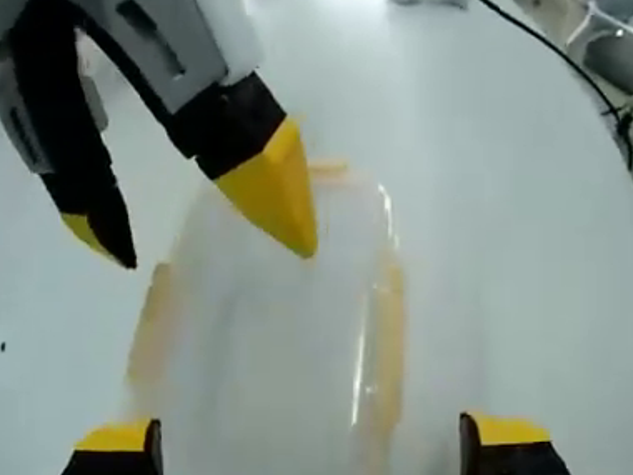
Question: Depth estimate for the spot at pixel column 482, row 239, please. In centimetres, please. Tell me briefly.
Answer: Around 21.9 cm.

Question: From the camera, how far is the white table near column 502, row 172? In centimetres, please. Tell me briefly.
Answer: Around 24.6 cm.

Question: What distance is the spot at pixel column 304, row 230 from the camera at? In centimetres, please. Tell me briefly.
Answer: Close to 10.8 cm.

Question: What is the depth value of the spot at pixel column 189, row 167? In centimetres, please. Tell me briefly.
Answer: It's 30.8 cm away.

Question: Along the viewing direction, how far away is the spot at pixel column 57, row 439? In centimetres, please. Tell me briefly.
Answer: It's about 18.4 cm away.

